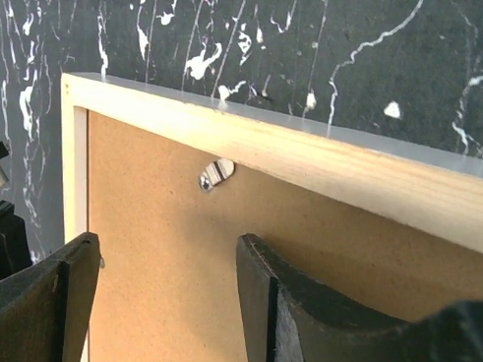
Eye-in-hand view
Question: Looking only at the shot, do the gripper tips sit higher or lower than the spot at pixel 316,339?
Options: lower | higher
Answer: higher

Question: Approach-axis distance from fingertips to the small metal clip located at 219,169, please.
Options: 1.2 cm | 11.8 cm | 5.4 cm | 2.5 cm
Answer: 2.5 cm

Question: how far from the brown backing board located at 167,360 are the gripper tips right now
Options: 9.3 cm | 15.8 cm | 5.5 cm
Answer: 9.3 cm

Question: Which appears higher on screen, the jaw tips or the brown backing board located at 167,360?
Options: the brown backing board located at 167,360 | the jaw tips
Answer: the jaw tips

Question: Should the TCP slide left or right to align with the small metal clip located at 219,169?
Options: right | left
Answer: right

